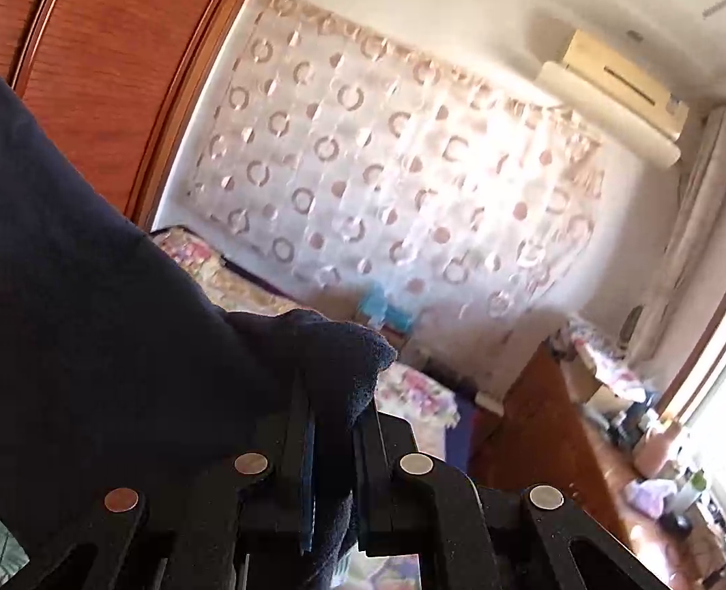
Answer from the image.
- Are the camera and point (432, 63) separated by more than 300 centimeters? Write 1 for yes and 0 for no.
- 0
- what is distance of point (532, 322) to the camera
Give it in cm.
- I'd say 230.5 centimeters.
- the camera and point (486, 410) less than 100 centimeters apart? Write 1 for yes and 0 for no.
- 0
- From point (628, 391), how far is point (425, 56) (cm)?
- Just about 198.3 centimeters.
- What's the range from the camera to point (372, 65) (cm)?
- The camera is 209.3 centimeters from point (372, 65).
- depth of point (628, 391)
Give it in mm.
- I'd estimate 1603 millimeters.
